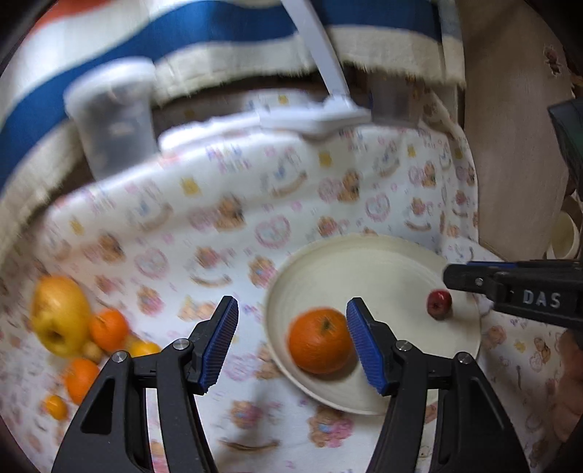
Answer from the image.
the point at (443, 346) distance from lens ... 0.141 m
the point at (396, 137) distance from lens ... 0.232 m
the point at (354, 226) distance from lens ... 0.257 m
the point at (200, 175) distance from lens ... 0.177 m
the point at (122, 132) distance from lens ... 0.143 m
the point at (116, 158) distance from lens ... 0.151 m
